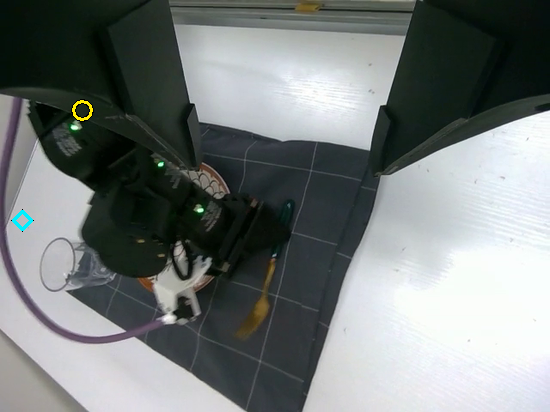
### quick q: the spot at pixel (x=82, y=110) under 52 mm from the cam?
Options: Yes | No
No

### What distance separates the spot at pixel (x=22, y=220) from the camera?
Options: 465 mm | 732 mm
732 mm

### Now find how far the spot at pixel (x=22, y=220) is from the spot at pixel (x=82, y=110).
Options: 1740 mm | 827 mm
827 mm

